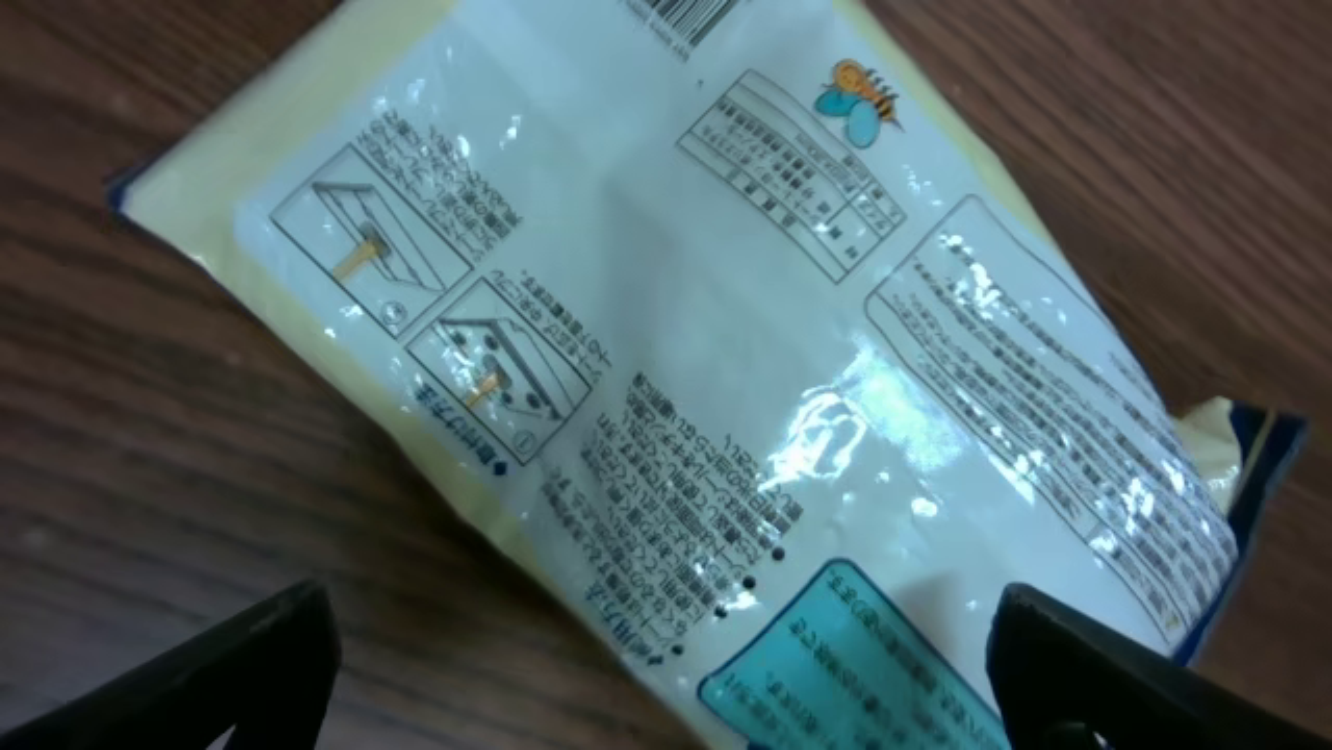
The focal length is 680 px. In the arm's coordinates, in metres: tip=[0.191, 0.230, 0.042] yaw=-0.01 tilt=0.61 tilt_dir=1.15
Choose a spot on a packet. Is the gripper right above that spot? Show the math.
Packet: at (631, 232)
Spot straight below the gripper: (628, 594)
Gap right in the picture: about 0.000 m
Gap up in the picture: about 0.063 m
Picture right, in the arm's axes = (cos(yaw), sin(yaw)) = (cos(-0.01), sin(-0.01)) = (1.000, -0.010)
Picture up, in the arm's axes = (-sin(yaw), cos(yaw)) = (0.010, 1.000)
Move = gap right * picture right + gap up * picture up = 0.000 * (1.000, -0.010) + 0.063 * (0.010, 1.000) = (0.001, 0.063) m
Goal = tip + move = (0.191, 0.230) + (0.001, 0.063) = (0.192, 0.293) m
Distance to move = sqrt(0.001^2 + 0.063^2) = 0.063 m
Lined up (within 0.02 m)? 0.063 >= 0.02, so no
